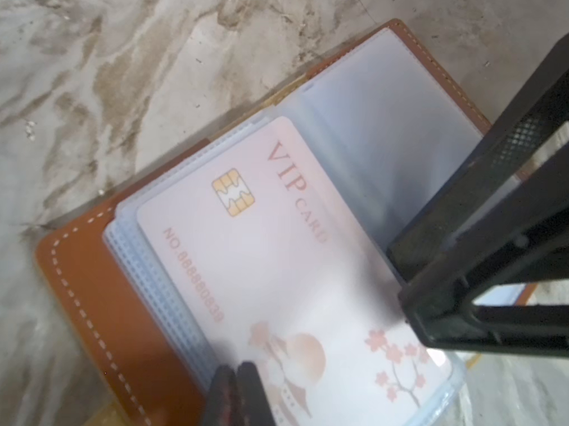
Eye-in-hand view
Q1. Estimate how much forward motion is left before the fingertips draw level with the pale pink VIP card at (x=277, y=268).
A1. About 2.3 centimetres along the axis.

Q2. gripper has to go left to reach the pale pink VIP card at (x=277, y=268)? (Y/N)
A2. N

